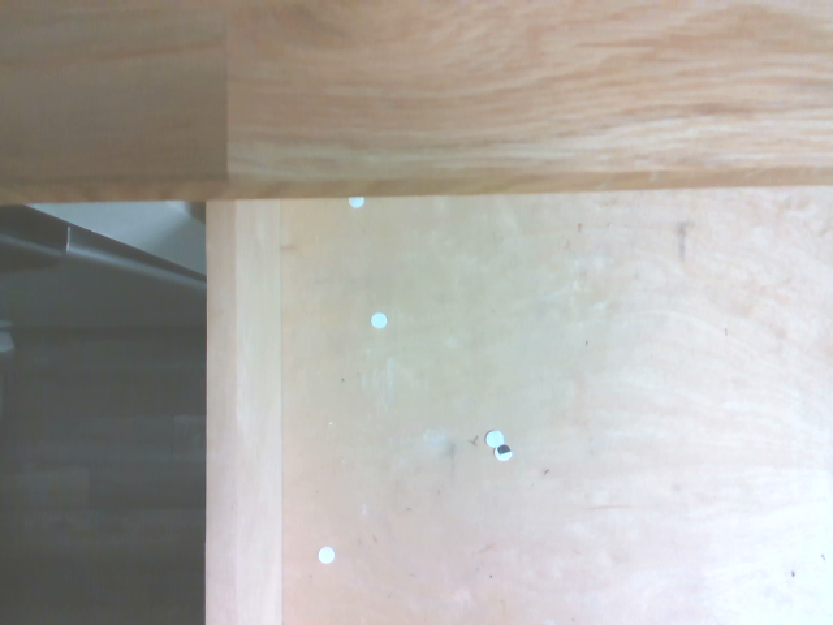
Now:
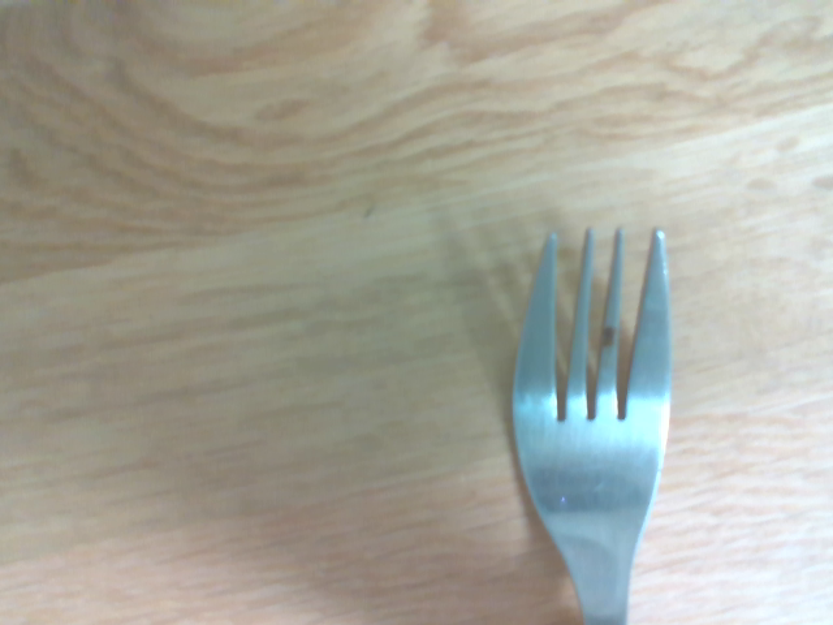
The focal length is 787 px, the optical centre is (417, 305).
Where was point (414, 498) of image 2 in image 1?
out of view
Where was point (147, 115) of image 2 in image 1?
out of view
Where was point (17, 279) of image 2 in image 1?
out of view
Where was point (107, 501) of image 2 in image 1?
out of view
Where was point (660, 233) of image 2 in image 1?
out of view
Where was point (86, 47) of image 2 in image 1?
out of view
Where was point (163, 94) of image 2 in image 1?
out of view
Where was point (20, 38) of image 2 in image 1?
out of view
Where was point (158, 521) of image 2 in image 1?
out of view
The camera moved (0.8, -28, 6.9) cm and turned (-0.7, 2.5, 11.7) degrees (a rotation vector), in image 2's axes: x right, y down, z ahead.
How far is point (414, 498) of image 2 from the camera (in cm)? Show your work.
Match in image 1: out of view, so can't triangulate
Depth by eye: about 14.5 cm
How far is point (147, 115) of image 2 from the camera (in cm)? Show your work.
Match in image 1: out of view, so can't triangulate
Depth by eye: about 14.6 cm
